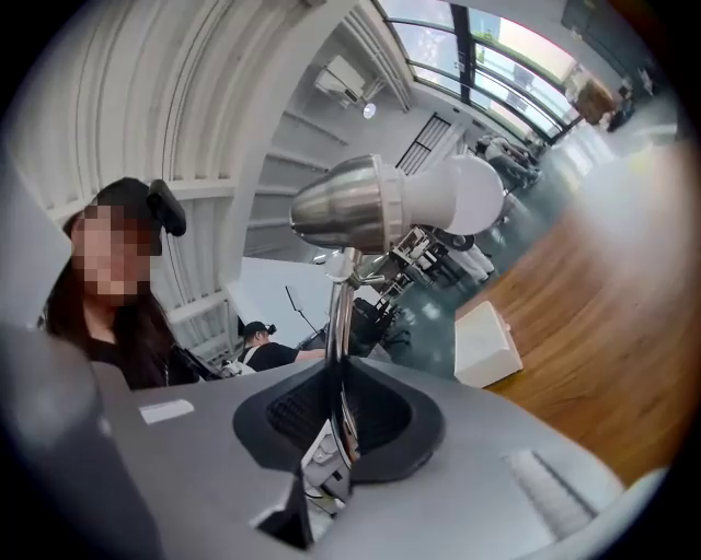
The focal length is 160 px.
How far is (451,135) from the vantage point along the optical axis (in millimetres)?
3945

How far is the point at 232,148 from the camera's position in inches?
44.41

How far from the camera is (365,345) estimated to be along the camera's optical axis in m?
2.423

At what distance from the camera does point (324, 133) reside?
16.082 feet

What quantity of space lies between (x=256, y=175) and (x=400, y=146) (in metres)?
6.077

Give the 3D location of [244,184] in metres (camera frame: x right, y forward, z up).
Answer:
(-0.976, 1.305, 0.874)

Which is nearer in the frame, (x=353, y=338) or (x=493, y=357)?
(x=493, y=357)

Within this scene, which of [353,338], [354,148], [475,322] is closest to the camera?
[475,322]

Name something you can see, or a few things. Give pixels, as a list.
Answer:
- thin arm rods (337,362)

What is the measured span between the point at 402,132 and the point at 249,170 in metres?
6.328

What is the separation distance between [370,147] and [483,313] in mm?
7326

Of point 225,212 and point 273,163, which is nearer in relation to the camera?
point 225,212

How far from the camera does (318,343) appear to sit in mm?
2452

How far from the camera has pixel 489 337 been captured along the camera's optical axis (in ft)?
1.053

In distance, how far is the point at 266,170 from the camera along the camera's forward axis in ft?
15.092

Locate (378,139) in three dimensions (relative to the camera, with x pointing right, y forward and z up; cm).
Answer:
(118.5, 528.7, 530.8)

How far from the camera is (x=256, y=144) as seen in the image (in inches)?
43.06

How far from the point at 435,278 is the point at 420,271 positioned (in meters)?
0.450
